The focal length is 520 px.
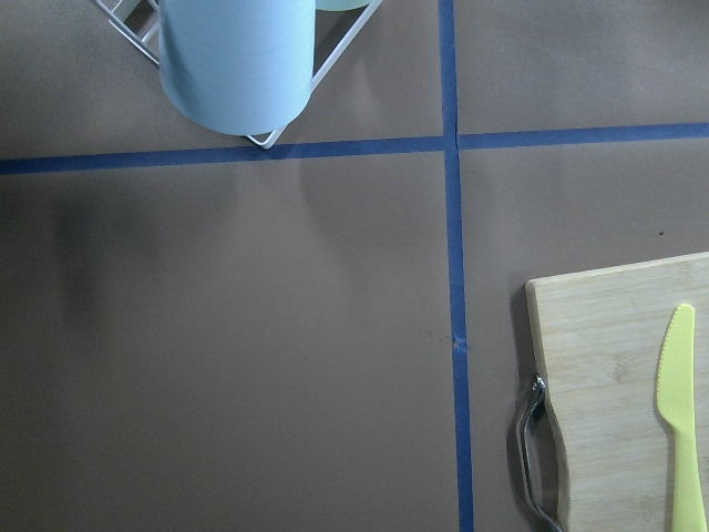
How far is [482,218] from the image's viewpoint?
1.127ft

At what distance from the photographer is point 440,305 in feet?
1.134

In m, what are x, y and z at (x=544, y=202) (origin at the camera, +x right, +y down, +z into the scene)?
(0.126, -0.044, 0.342)

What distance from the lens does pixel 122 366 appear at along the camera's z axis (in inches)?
13.79

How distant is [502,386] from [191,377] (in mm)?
210

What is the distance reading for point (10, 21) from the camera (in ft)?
1.136

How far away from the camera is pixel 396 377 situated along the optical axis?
0.347m

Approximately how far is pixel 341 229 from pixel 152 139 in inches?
5.55

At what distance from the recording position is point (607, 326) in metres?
0.330

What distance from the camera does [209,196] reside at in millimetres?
346

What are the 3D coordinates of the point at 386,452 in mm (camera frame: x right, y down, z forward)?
(21, 124, 349)

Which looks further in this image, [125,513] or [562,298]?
[125,513]

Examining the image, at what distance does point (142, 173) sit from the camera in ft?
1.138

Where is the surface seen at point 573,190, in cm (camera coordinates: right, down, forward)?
(14.5, -5.2, 34.2)

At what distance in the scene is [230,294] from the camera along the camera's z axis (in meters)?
0.348

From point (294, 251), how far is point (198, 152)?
0.092 m

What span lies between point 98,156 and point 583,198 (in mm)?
325

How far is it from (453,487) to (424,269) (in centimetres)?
14.8

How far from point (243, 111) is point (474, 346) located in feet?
0.694
